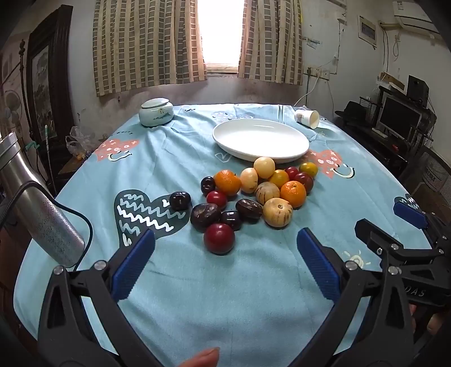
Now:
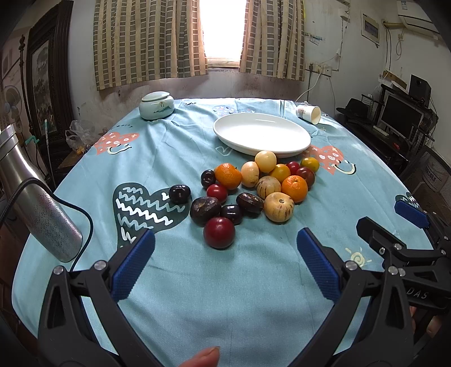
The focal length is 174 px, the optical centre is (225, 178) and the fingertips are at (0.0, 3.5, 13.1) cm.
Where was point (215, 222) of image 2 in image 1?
[215, 228]
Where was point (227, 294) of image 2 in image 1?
[227, 298]
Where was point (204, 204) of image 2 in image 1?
[204, 210]
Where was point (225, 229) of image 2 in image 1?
[224, 235]
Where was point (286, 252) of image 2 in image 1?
[285, 256]
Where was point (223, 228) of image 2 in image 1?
[222, 234]
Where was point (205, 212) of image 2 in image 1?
[205, 218]
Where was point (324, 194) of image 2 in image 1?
[322, 198]
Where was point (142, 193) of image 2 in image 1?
[143, 200]
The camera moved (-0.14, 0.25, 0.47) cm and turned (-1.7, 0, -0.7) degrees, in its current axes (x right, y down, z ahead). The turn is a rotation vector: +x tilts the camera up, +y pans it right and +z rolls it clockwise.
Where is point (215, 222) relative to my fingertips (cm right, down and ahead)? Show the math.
Match in image 1: (215, 228)
Lens distortion: small
Without the rotation = (215, 228) rotated by (1.7, 0, 0.7) degrees = (215, 222)
Disparity in x = 215 − 215 = 0 px, too small to triangulate
Estimated depth ≈ 20.7 cm
Right of the camera = (x − centre x) × depth / focal length = (215 − 225) × 20.7 / 174 = -1.2 cm
Down from the camera = (y − centre y) × depth / focal length = (222 − 178) × 20.7 / 174 = 5.2 cm
Offset = (right, down, depth) − fingertips = (-1.2, 5.2, 20.7) − (0.0, 3.5, 13.1) = (-1.2, 1.7, 7.6) cm
If I closed now, would that point be between the fingertips? no
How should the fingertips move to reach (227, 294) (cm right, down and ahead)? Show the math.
Match in image 1: (227, 298)
Lens distortion: too large to triangulate
Estimated depth ≈ 16.3 cm
Right of the camera ≈ 0.2 cm
Down from the camera ≈ 12.9 cm
Offset = (right, down, depth) − fingertips = (0.2, 12.9, 16.3) − (0.0, 3.5, 13.1) = (0.2, 9.4, 3.2) cm
If I closed now, would that point be between the fingertips? no
